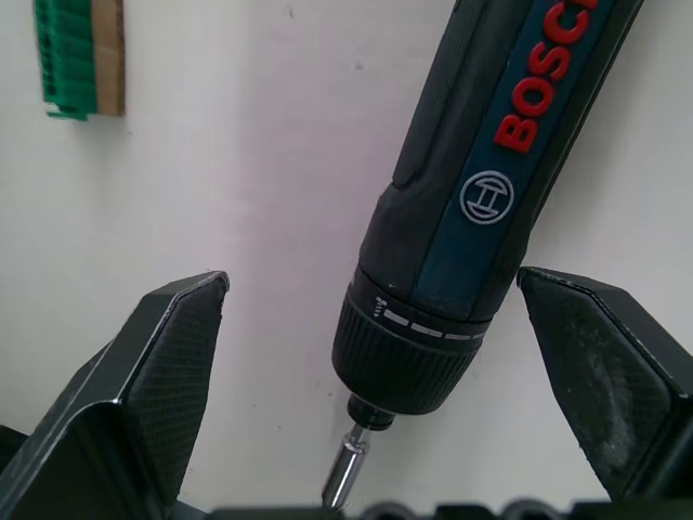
the electric screwdriver located at <476, 206> camera range:
4 in.
viewer distance to the spot at pixel <75, 153>:
6 in.
lens-to-spot at pixel <355, 473> distance:
5 in.
depth at the spot at pixel <517, 33>:
3 in.
the spot at pixel <396, 80> depth from viewpoint:
5 in.
measured distance the spot at pixel <620, 431> to the electric screwdriver located at <476, 206>:
2 in.
